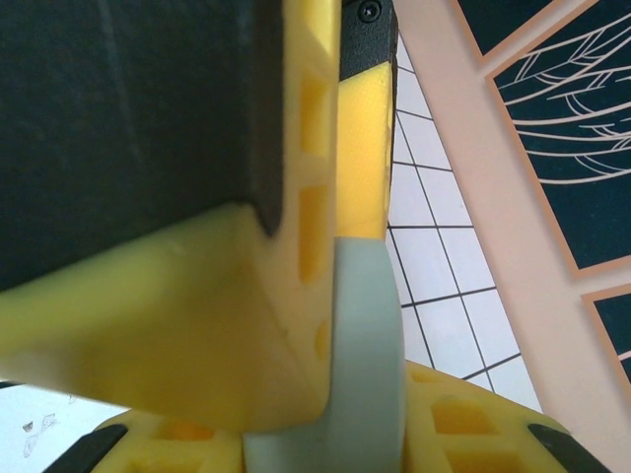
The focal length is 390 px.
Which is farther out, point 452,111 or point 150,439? Point 452,111
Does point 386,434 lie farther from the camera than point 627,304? No
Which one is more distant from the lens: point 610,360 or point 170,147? Point 610,360
